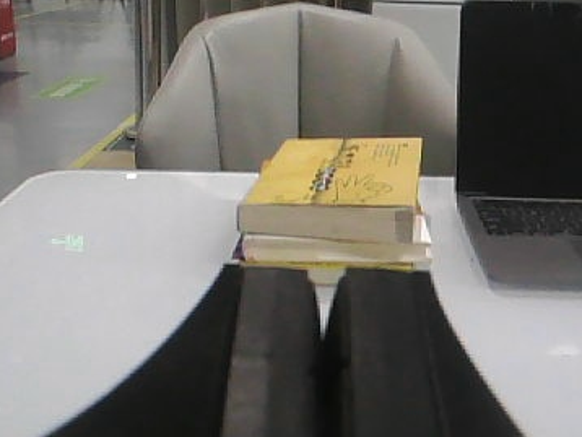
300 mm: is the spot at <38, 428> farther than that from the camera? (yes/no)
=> Yes.
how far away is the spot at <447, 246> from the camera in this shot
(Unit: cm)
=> Around 72.4 cm.
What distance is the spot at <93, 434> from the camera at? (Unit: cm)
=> Around 7.7 cm.
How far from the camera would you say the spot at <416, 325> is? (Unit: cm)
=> Around 10.0 cm.
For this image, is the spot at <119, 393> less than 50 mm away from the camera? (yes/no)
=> No.
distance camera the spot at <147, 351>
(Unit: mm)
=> Around 557 mm.
